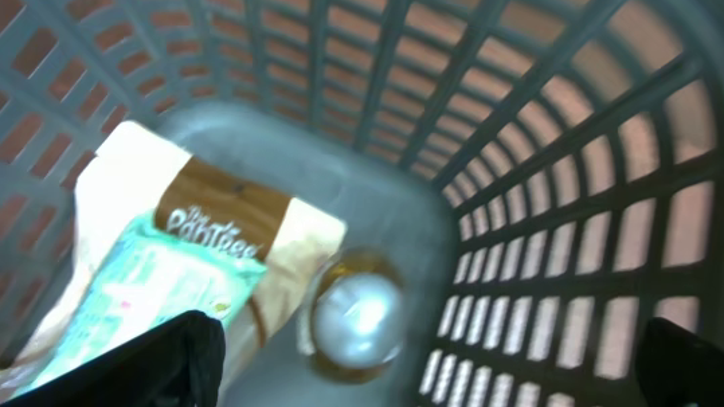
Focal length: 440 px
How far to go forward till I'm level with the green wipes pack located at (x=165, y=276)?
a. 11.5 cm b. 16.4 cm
a

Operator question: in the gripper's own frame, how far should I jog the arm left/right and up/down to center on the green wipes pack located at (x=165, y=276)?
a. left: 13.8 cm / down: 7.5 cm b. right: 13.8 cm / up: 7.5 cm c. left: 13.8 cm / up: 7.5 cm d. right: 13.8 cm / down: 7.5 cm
a

